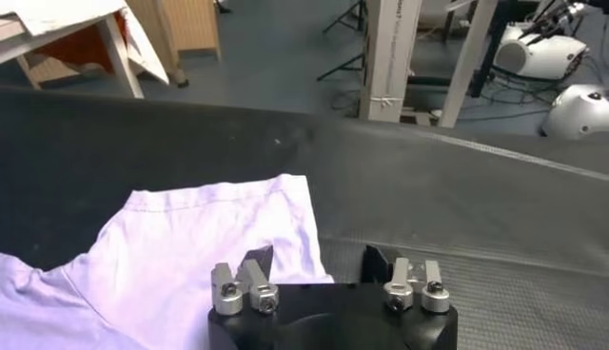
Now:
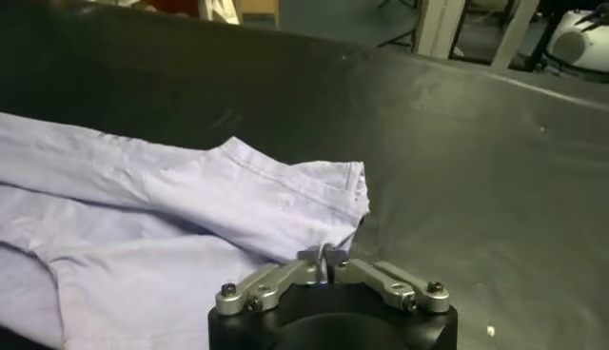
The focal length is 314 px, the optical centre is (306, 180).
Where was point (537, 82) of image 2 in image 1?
[563, 155]
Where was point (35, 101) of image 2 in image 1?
out of view
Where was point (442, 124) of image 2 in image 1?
[457, 274]
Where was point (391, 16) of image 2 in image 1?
[337, 40]
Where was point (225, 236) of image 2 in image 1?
out of view
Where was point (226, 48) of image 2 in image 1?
[94, 146]
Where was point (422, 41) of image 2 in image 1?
[375, 73]
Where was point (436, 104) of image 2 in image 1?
[434, 224]
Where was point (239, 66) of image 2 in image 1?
[107, 180]
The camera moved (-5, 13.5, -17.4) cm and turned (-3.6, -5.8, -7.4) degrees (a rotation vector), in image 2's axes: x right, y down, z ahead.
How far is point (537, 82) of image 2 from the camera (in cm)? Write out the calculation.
In image 1: (563, 155)
Lens distortion: small
With the camera's turn undone = (563, 155) rotated by (3.6, 5.8, 7.4) degrees = (625, 171)
Disparity in y = 171 - 82 = 89 px
Pixels from centre = 171 - 180 = -9 px
Depth = (focal length * move down - pixels from centre * move ahead) / disparity = (314 * 13.5 - (-9) * (-17.4)) / 89 = (4239 - 156.6) / 89 = 4082.4 / 89 = 45.9 cm
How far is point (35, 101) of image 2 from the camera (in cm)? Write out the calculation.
In image 1: out of view, so can't triangulate
Depth: about 41.2 cm
